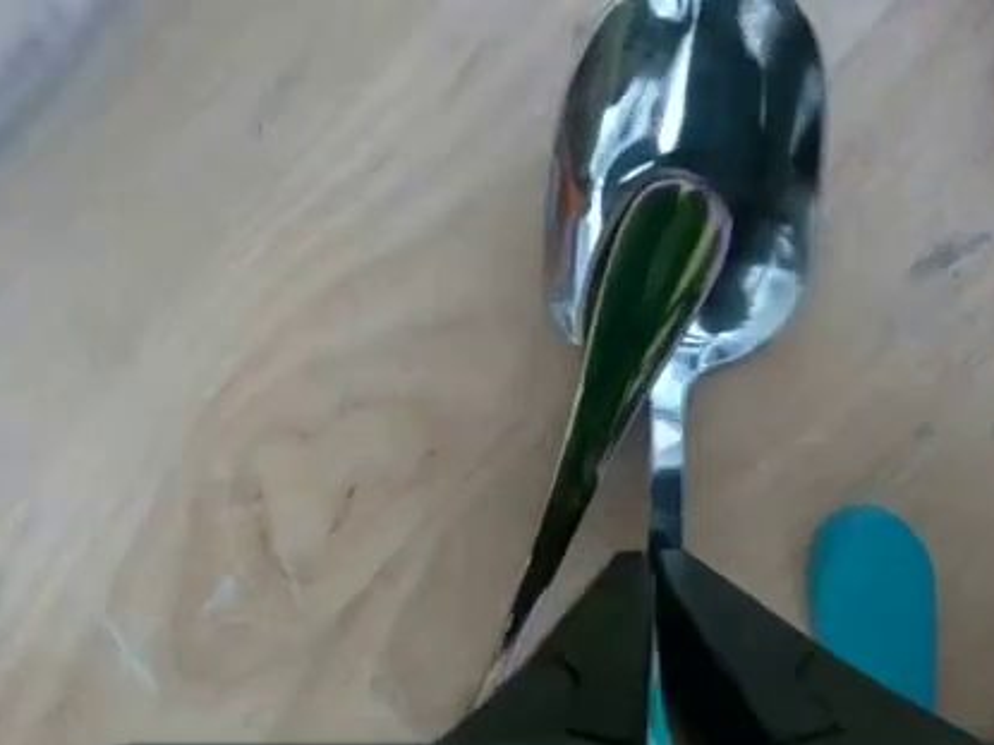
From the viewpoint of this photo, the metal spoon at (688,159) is 9.5cm away.
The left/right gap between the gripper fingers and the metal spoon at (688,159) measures 0.4cm to the right.
